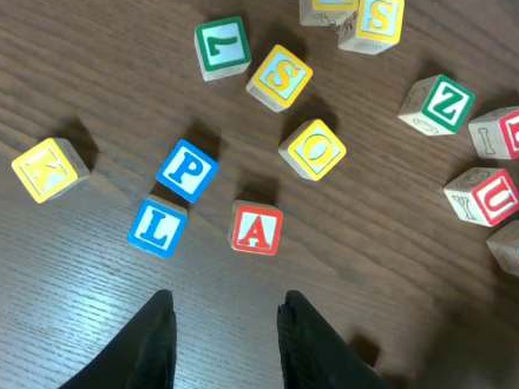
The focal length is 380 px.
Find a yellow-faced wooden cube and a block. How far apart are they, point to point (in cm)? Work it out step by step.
Yellow-faced wooden cube: pixel (281, 78), depth ~ 24.1 cm
Block: pixel (50, 169), depth ~ 23.3 cm
Difference across the image ~ 15.3 cm
Depth difference = 24.1 - 23.3 = 0.8 cm
Distance = sqrt(difference across the image**2 + depth difference**2) = sqrt(15.3**2 + 0.8**2) = 15.3 cm
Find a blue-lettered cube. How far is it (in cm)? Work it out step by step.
Location: (189, 170)
Opposite edges: (168, 158), (208, 186)
Size in pixels = sqrt((208 - 168)**2 + (186 - 158)**2) = 49 px
Real size ~ 3.0 cm
Depth = focal length * real size / size in pixels = 380 * 3.0 / 49 = 23.3 cm
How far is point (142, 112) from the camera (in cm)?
26.5
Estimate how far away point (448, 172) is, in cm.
28.6
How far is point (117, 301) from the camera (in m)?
0.272
